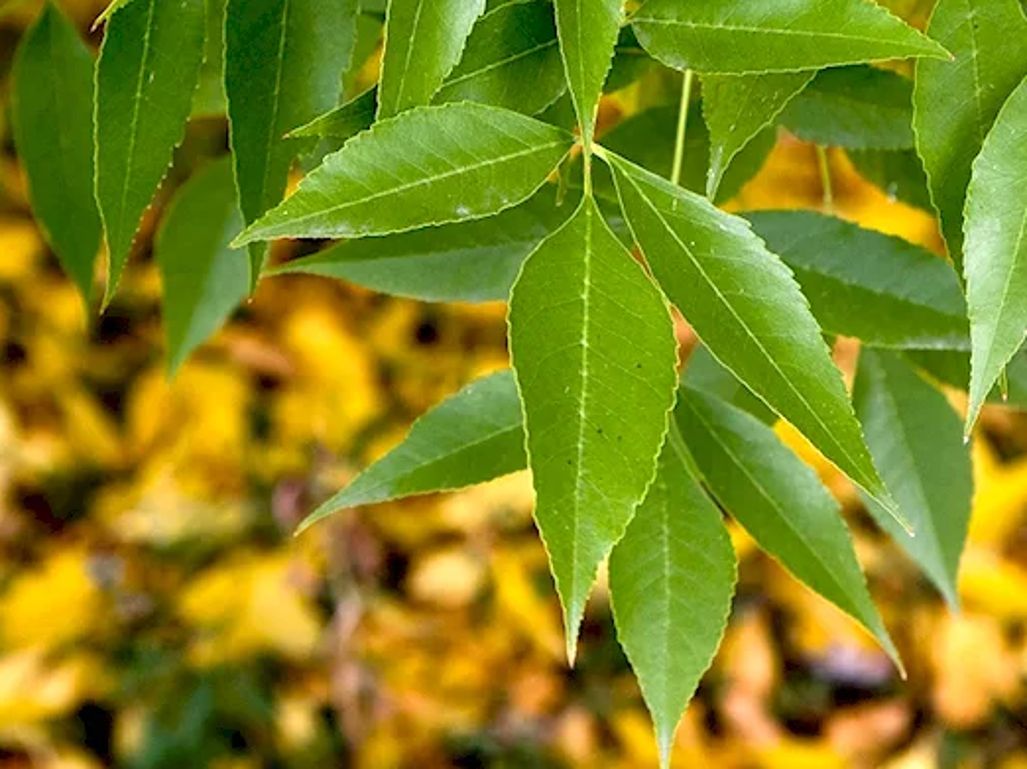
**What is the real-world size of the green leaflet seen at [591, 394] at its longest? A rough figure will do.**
85 mm

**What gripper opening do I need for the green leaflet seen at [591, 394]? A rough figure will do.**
29 mm

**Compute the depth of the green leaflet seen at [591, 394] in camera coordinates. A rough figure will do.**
467 mm

